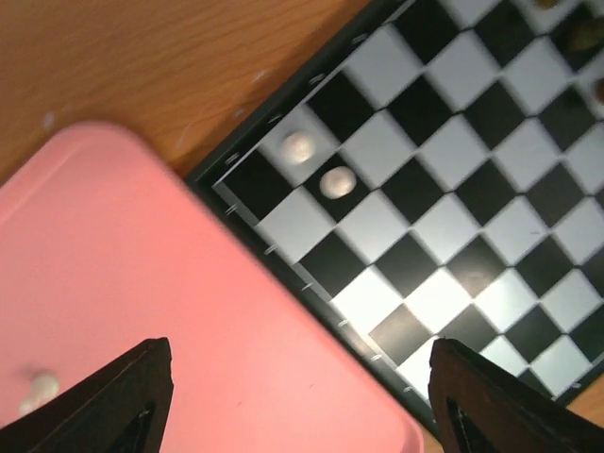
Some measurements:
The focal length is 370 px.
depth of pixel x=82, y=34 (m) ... 0.202
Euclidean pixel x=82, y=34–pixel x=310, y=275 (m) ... 0.185
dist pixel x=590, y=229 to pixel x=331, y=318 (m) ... 0.171
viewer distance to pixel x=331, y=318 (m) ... 0.222
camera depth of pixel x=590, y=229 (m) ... 0.228
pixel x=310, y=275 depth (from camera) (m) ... 0.217
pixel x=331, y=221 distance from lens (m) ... 0.213
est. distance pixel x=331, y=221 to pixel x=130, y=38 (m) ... 0.152
